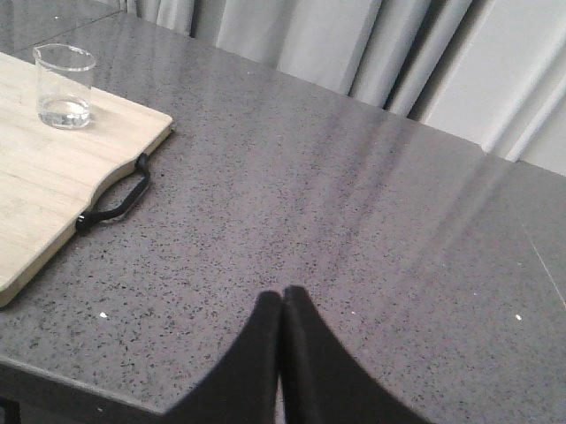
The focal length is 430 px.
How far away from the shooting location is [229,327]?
0.991ft

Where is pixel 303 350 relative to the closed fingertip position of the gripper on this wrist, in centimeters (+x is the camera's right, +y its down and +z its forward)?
(0.3, -0.4, -3.4)

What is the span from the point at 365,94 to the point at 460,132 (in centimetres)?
18.4

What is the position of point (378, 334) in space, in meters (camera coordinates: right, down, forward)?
(0.073, 0.104, 0.342)

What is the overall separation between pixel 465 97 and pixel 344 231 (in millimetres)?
447

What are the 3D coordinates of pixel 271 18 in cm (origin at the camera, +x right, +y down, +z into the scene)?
(-2.6, -30.7, 72.7)

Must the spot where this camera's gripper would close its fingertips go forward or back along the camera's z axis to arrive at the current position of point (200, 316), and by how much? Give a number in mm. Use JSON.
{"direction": "forward", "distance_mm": 184}

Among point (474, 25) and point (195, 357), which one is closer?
point (195, 357)

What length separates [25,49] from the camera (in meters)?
0.53

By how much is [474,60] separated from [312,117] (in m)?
0.29

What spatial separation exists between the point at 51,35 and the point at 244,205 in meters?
0.39

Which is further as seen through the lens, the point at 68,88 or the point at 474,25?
the point at 474,25

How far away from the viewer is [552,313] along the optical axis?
0.44m

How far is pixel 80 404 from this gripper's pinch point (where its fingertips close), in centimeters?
19.1

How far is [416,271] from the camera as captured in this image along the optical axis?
1.384 ft

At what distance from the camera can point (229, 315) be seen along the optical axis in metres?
0.31

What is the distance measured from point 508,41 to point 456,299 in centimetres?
48.1

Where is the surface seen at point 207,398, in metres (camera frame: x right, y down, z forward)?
(-0.012, 0.030, 0.067)

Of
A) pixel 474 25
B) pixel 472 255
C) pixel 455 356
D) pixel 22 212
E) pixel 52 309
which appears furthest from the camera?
pixel 474 25

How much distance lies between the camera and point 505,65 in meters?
0.71

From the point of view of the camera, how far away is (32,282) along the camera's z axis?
0.922 feet

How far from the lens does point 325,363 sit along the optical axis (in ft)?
0.26

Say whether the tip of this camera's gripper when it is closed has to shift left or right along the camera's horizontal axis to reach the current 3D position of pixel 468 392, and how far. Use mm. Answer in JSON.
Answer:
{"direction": "right", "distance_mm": 134}

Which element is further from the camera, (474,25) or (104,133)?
(474,25)

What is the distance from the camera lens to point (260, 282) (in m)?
0.35

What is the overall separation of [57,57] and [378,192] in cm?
36.3

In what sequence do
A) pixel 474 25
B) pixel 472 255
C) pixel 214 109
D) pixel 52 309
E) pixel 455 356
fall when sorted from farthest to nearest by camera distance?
pixel 474 25
pixel 214 109
pixel 472 255
pixel 455 356
pixel 52 309
